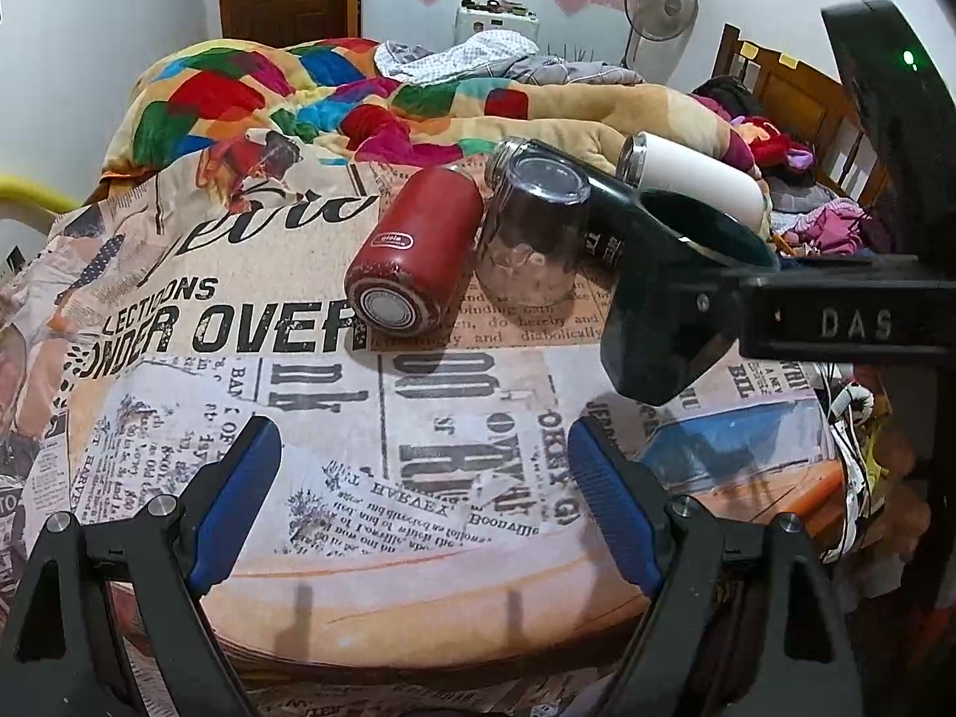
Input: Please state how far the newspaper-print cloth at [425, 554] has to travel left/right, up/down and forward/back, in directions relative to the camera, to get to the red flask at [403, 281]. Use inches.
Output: left: 0.4, up: 5.1 and forward: 1.6
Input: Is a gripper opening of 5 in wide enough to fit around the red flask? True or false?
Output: true
